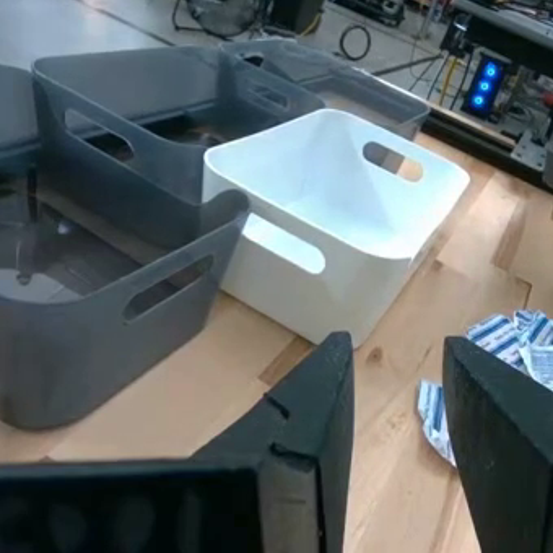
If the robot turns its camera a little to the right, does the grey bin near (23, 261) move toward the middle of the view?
No

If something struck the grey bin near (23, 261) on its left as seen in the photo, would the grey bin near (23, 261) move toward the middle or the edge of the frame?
The middle

